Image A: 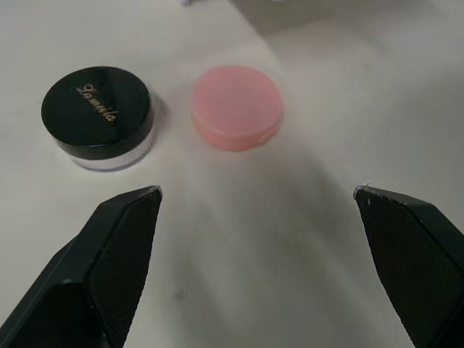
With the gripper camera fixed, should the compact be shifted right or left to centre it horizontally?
right

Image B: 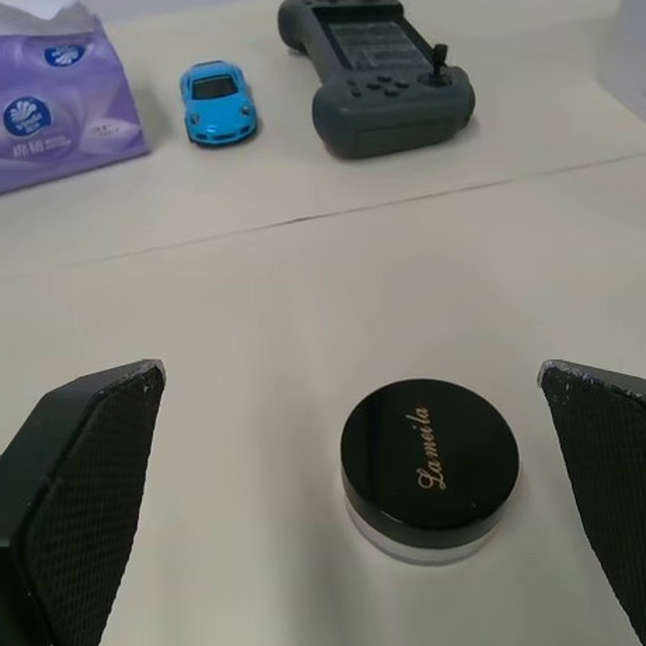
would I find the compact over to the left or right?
right

